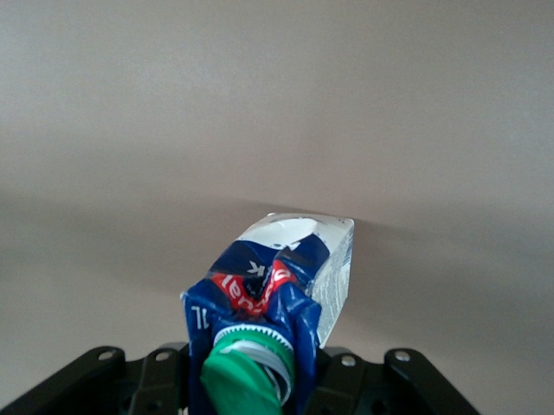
- What's the distance to point (204, 299) from the camera position, in m?
- 0.130 meters
- If I drew a straight line from point (204, 299) to point (400, 297), how long would it be, in m?
- 0.239 meters
- Please give distance of point (257, 152) from point (128, 392). Report lengths in m.
- 0.238 meters
- Kindly provide the distance between point (133, 303) and point (74, 90). Report lengths in m.
- 0.234 meters
- Need the farther of point (400, 297) and point (128, 392) from the camera.
- point (400, 297)
- distance from camera to point (257, 152), in m?
- 0.311 meters
- What depth would a depth sensor at the camera report for point (112, 22), in m?
- 0.310 meters
